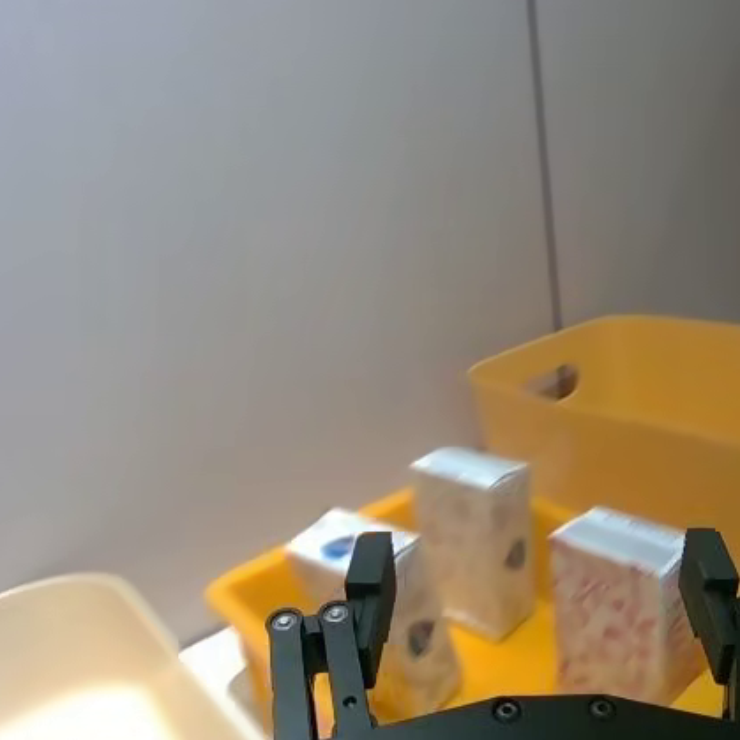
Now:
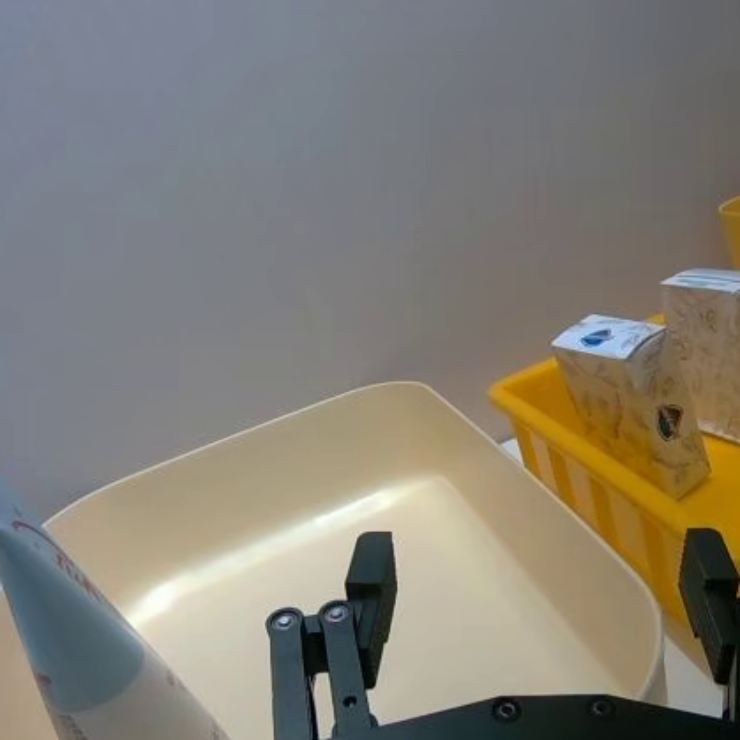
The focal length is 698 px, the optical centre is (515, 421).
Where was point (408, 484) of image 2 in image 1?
[93, 701]
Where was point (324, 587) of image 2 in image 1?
out of view
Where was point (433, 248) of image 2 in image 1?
[142, 409]
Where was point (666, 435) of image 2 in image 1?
[416, 653]
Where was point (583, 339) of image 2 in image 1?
[325, 548]
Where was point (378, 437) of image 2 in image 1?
[52, 644]
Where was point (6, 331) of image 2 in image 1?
out of view
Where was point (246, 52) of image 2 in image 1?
out of view
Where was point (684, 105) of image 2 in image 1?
[435, 267]
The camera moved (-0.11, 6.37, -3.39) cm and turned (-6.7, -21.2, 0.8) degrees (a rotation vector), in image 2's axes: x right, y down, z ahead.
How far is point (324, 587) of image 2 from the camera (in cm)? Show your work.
Match in image 1: out of view, so can't triangulate
Estimated depth ≈ 41.3 cm
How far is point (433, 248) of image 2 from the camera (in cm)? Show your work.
Match in image 1: (142, 409)
Lens distortion: small
Corrected for the turn = (142, 409) rotated by (6.7, 21.2, -0.8) degrees = (428, 335)
Parallax in y = 335 − 248 = 87 px
Pixels from centre = 335 − 421 = -86 px
Depth = (focal length × move down − pixels from centre × move ahead) / parallax = (698 × 6.37 − (-86) × (-3.39)) / 87 = (4446.26 − 291.54) / 87 = 4154.72 / 87 = 47.8 cm
